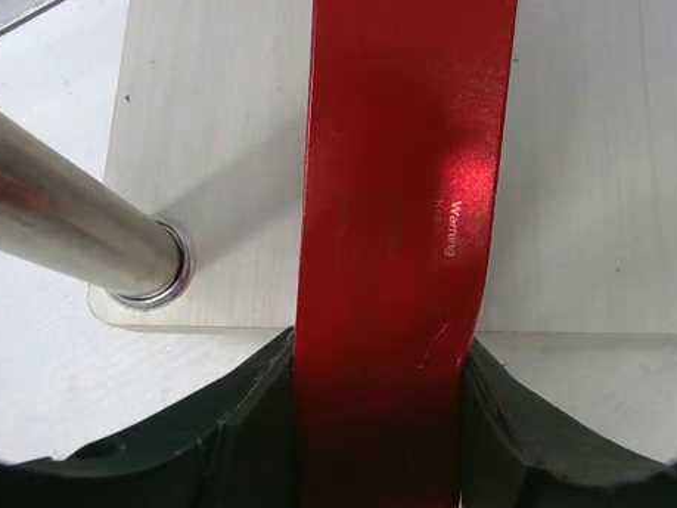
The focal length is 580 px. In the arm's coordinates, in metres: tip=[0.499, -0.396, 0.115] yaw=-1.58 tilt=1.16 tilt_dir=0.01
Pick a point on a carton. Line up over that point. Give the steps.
Carton: at (410, 213)
Going straight down, the gripper lands at: (380, 345)
Gap right in the picture: about 0.009 m
Gap up in the picture: about 0.021 m
Picture right, in the arm's axes = (cos(yaw), sin(yaw)) = (cos(-1.58), sin(-1.58)) = (-0.009, -1.000)
Picture up, in the arm's axes = (-sin(yaw), cos(yaw)) = (1.000, -0.009)
Move = gap right * picture right + gap up * picture up = 0.009 * (-0.009, -1.000) + 0.021 * (1.000, -0.009) = (0.021, -0.009) m
New position = tip + move = (0.499, -0.396) + (0.021, -0.009) = (0.520, -0.405) m
Length of the move = sqrt(0.021^2 + (-0.009)^2) = 0.023 m
Lined up before moving (within 0.02 m)? 0.023 >= 0.02, so no
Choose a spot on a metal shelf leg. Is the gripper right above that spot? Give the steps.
Metal shelf leg: at (34, 206)
Going straight down, the gripper lands at: (380, 345)
Gap right in the picture: about -0.069 m
Gap up in the picture: about 0.022 m
Picture right, in the arm's axes = (cos(yaw), sin(yaw)) = (cos(-1.58), sin(-1.58)) = (-0.009, -1.000)
Picture up, in the arm's axes = (-sin(yaw), cos(yaw)) = (1.000, -0.009)
Move = gap right * picture right + gap up * picture up = -0.069 * (-0.009, -1.000) + 0.022 * (1.000, -0.009) = (0.023, 0.069) m
New position = tip + move = (0.499, -0.396) + (0.023, 0.069) = (0.522, -0.327) m
Length of the move = sqrt(0.023^2 + 0.069^2) = 0.073 m
Lined up (within 0.02 m)? 0.073 >= 0.02, so no
